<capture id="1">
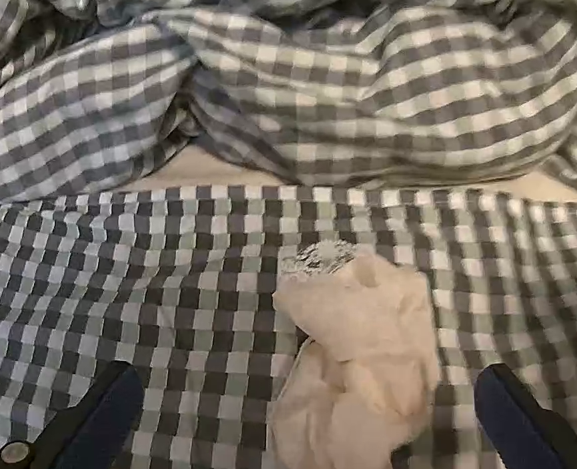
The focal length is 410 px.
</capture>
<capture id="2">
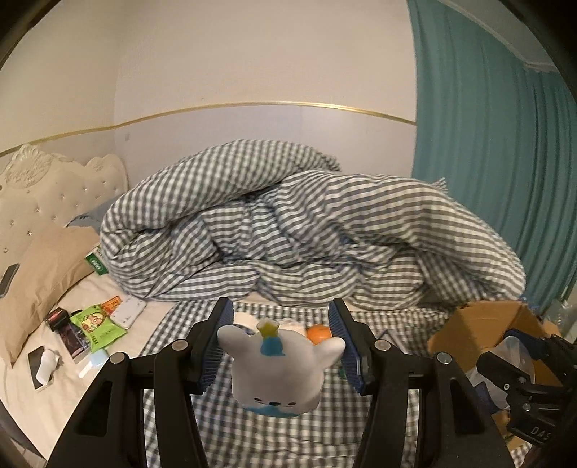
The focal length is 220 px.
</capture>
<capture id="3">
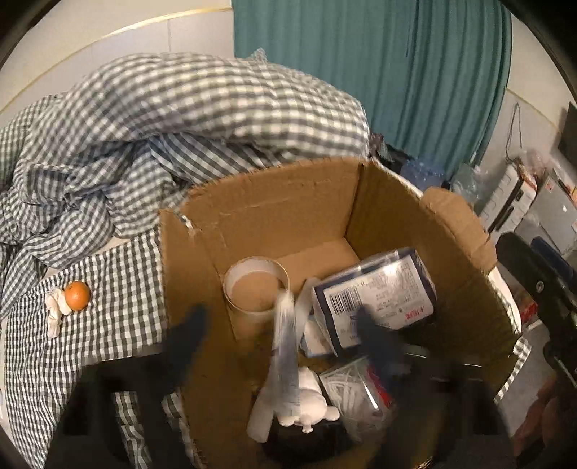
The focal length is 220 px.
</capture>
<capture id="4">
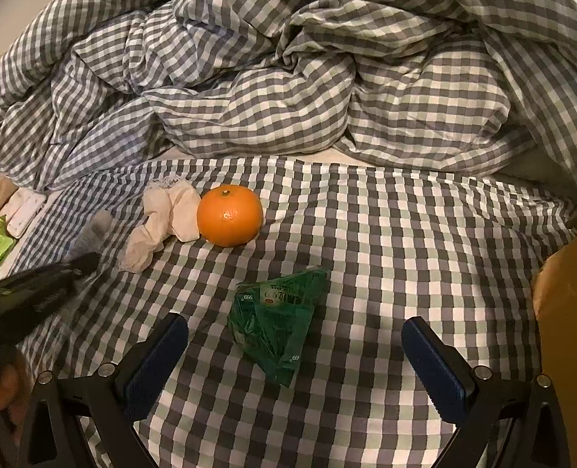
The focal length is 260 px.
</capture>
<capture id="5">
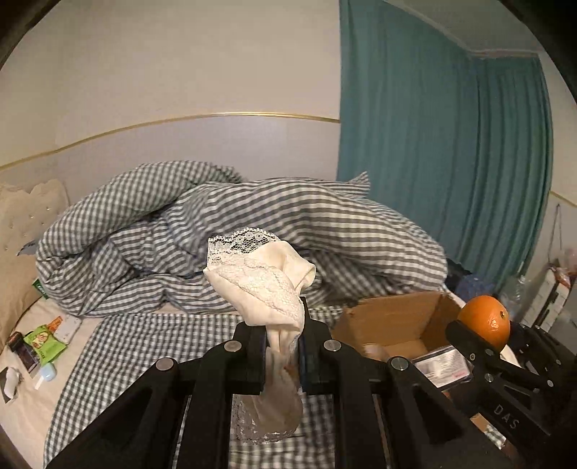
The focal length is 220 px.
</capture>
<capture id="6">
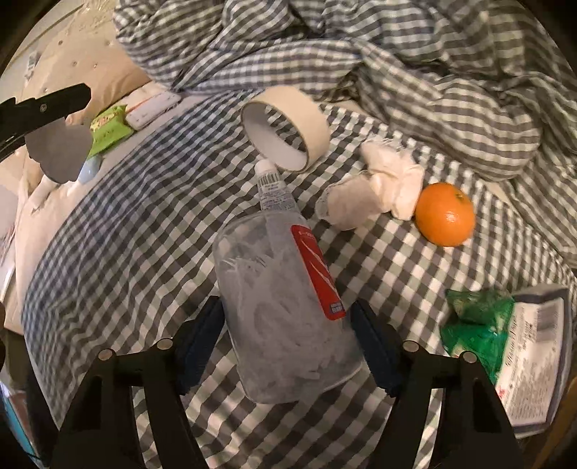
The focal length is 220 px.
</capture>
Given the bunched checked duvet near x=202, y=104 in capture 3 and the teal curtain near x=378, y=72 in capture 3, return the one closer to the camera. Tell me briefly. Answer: Going with the bunched checked duvet.
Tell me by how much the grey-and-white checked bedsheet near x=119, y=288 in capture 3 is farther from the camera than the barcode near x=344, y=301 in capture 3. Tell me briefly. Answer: by 9.1 centimetres
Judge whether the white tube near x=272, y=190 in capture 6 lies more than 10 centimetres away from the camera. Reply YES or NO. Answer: YES
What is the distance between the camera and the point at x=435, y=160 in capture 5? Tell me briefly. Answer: Estimated at 147.7 centimetres.
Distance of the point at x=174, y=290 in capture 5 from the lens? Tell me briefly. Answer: The point at x=174, y=290 in capture 5 sits about 52.0 centimetres away.
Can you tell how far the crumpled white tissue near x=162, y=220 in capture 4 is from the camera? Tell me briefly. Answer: The crumpled white tissue near x=162, y=220 in capture 4 sits about 19.9 centimetres away.
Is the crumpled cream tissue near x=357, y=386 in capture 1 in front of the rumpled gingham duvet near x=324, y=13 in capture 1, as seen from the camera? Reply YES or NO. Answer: YES
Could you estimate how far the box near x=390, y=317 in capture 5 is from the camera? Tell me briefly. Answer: That's 40.5 centimetres.
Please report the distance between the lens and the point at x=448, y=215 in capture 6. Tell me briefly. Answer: Approximately 13.6 centimetres.
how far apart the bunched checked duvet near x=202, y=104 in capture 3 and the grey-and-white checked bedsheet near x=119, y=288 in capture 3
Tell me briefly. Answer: It's about 31.7 centimetres.
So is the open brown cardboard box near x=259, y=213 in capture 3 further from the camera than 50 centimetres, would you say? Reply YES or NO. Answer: NO
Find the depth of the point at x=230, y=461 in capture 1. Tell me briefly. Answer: 13.7 centimetres.
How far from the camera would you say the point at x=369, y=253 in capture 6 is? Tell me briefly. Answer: I'd say 16.0 centimetres.
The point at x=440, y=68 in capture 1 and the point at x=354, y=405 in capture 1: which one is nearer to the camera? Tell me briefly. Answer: It looks like the point at x=354, y=405 in capture 1 is nearer.
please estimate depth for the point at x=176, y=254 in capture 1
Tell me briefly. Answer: I'd estimate 21.0 centimetres.
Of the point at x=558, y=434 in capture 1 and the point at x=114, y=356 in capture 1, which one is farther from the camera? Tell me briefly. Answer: Farther: the point at x=114, y=356 in capture 1
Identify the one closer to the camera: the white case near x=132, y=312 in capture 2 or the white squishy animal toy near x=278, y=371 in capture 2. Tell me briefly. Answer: It looks like the white squishy animal toy is nearer.
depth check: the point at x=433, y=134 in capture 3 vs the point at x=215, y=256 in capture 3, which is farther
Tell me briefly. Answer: It's the point at x=433, y=134 in capture 3.
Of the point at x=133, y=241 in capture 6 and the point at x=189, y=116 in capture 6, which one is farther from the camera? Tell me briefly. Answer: I'd go with the point at x=189, y=116 in capture 6.
